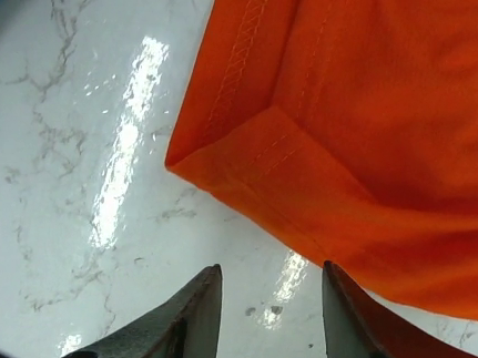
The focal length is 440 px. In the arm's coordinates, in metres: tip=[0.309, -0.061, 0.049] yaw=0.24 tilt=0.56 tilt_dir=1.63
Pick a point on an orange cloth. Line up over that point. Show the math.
Orange cloth: at (409, 114)
Where the gripper would land: (261, 235)
Error right in the image ≈ 0.058 m
Error up in the image ≈ 0.051 m
Image right, in the arm's axes = (cos(yaw), sin(yaw)) = (cos(0.24), sin(0.24)) = (0.971, 0.238)
Image up, in the arm's axes = (-sin(yaw), cos(yaw)) = (-0.238, 0.971)
Move = error right * image right + error up * image up = 0.058 * (0.971, 0.238) + 0.051 * (-0.238, 0.971) = (0.044, 0.063) m
New position = tip + move = (0.309, -0.061) + (0.044, 0.063) = (0.353, 0.002) m
Distance to move = sqrt(0.044^2 + 0.063^2) = 0.077 m
Already lined up (within 0.02 m)? 0.077 >= 0.02, so no
